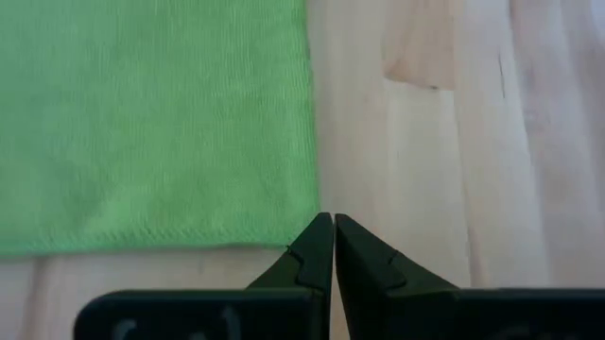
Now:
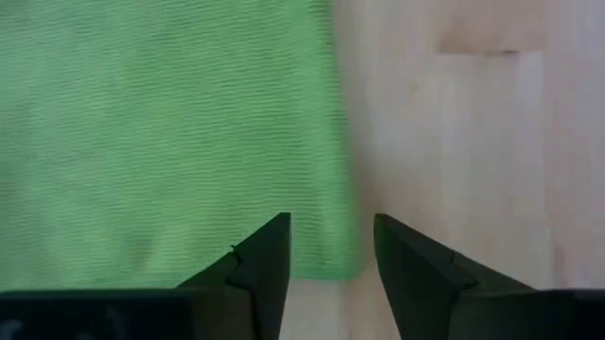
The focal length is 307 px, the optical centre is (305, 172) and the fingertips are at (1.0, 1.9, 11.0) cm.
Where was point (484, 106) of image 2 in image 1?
[417, 122]
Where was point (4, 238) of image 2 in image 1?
out of view
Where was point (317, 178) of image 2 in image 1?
[287, 157]
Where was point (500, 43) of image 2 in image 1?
[428, 80]
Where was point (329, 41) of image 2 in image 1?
[307, 48]
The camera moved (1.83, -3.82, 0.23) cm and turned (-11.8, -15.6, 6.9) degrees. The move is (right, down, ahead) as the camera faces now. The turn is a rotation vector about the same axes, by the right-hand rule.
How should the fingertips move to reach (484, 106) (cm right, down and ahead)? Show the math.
In image 1: (417, 122)
Lens distortion: small
Corrected for the turn = (417, 122) rotated by (11.8, 15.6, -6.9) degrees = (524, 17)
Parallax in y = 17 − 106 = -89 px
Pixels from centre = 17 − 172 = -155 px
Depth = (focal length × move down − pixels from centre × move ahead) ÷ parallax = (307 × (-3.82) − (-155) × 0.23) ÷ (-89) = (-1172.74 − (-35.65)) ÷ (-89) = -1137.09 ÷ (-89) = 12.8 cm
Right of the camera = (x − centre x) × depth ÷ focal length = (484 − 305) × 12.8 ÷ 307 = 7.5 cm
Down from the camera = (y − centre y) × depth ÷ focal length = (106 − 172) × 12.8 ÷ 307 = -2.8 cm
From the fingertips = (right, down, depth) − fingertips = (7.5, -2.8, 12.8) − (1.0, 1.9, 11.0) = (6.5, -4.7, 1.8) cm
Would closing now pinch that exact spot? no
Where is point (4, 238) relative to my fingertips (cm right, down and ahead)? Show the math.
In image 1: out of view, so can't triangulate
Depth by eye ≈ 14.3 cm
Right of the camera ≈ -14.2 cm
Down from the camera ≈ 3.1 cm
From the fingertips = (right, down, depth) − fingertips = (-14.2, 3.1, 14.3) − (1.0, 1.9, 11.0) = (-15.2, 1.2, 3.3) cm
Would closing now pinch that exact spot? no
